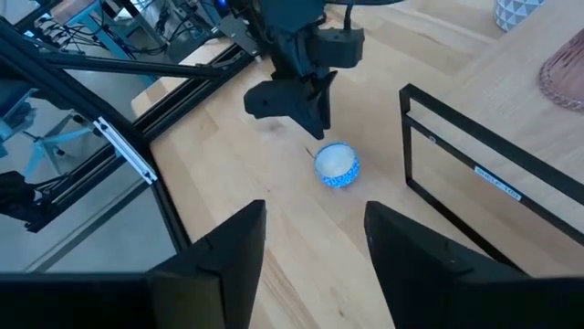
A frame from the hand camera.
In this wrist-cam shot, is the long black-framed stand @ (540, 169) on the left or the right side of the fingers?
right
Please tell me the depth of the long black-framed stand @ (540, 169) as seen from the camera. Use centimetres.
Looks like 18.1 centimeters.
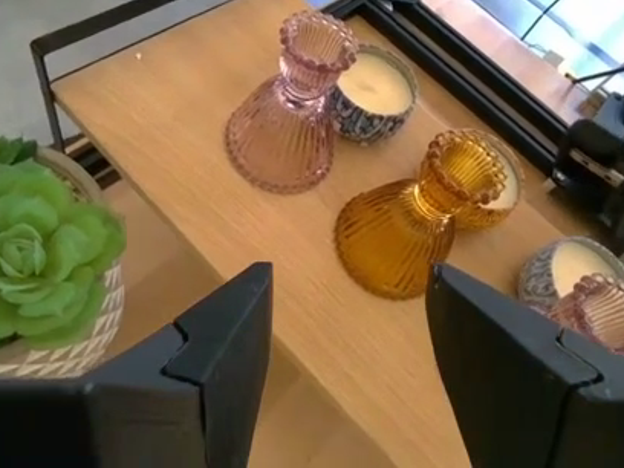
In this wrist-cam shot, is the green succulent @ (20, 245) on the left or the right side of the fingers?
left
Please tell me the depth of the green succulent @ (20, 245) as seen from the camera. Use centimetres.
Looks like 23.6 centimeters.
